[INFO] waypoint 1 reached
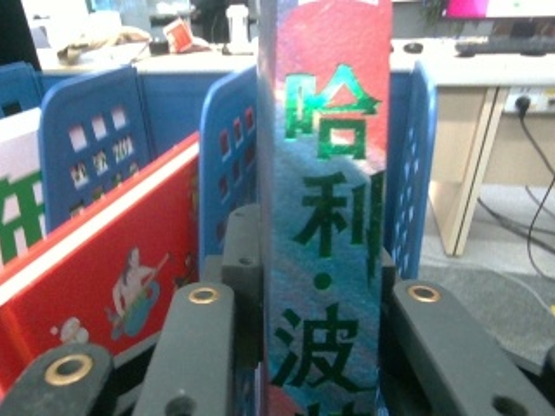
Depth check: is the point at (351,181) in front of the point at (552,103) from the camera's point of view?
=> yes
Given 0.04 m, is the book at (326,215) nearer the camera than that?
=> no
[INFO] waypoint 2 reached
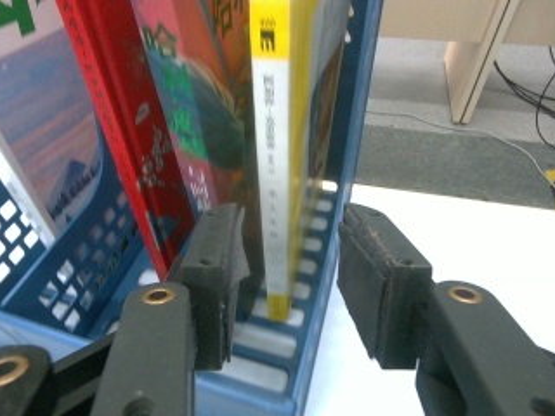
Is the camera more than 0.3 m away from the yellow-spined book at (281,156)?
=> no
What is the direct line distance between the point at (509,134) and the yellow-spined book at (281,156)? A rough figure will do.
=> roughly 1.6 m
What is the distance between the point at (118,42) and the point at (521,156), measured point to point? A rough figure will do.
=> roughly 1.6 m
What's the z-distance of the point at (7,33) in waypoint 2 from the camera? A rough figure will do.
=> roughly 0.2 m
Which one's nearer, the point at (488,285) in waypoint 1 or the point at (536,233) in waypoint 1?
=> the point at (488,285) in waypoint 1
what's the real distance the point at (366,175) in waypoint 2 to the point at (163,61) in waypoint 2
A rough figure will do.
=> roughly 1.3 m
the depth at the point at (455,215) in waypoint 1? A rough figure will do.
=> roughly 1.5 m
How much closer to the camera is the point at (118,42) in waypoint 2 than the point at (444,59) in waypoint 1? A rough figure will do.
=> 1.1 m
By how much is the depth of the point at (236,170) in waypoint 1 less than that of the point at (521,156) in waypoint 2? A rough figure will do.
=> 1.2 m
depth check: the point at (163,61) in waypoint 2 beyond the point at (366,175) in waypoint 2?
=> no
